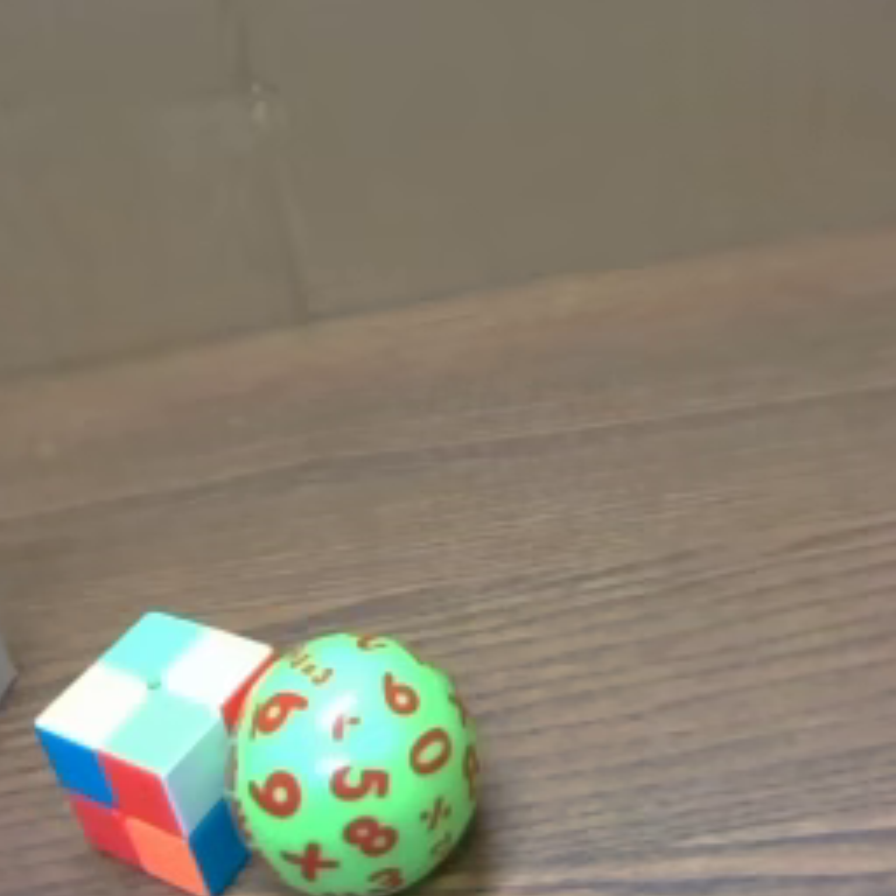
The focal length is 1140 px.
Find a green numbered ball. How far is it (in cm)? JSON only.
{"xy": [355, 740], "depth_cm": 27.4}
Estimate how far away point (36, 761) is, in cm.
37.2
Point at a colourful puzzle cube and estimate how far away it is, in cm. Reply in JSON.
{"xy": [134, 729], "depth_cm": 30.4}
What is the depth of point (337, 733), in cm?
27.4
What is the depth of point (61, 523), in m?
0.506
